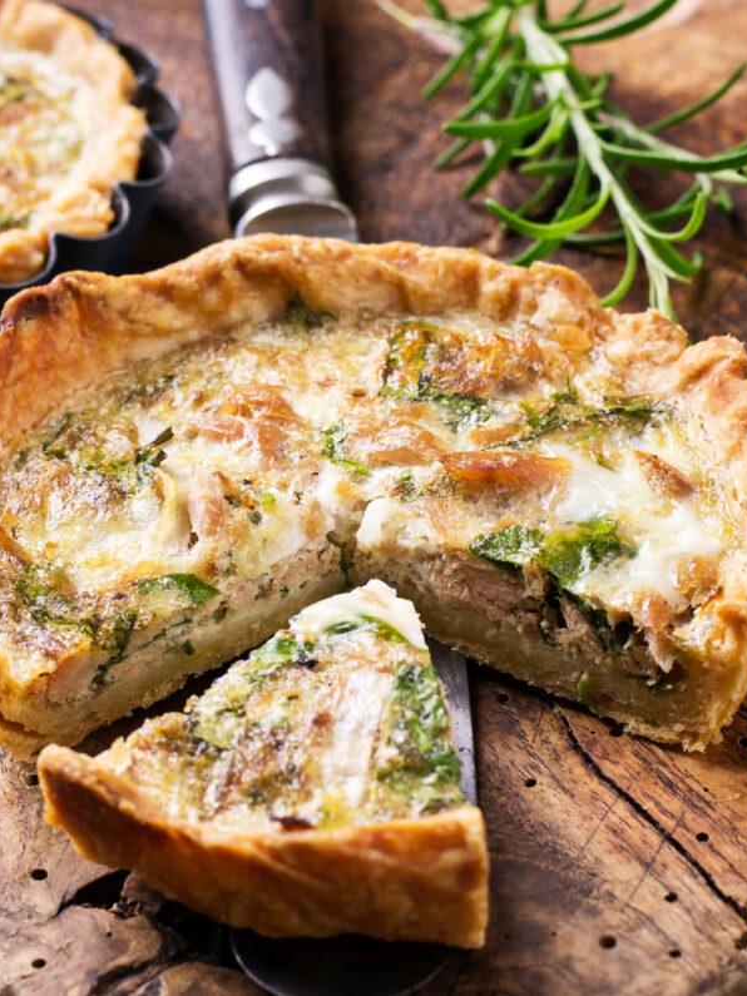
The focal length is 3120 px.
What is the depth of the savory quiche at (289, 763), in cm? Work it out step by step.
Edges: (37, 766), (459, 766)
Real size ≈ 5.1 cm
Size in pixels = 459 - 37 = 422 px
Distance = focal length · real size / size in pixels = 3120 · 5.1 / 422 = 37.7 cm
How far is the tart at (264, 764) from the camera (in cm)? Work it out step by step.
Edges: (36, 767), (460, 767)
Real size ≈ 5.1 cm
Size in pixels = 460 - 36 = 424 px
Distance = focal length · real size / size in pixels = 3120 · 5.1 / 424 = 37.5 cm
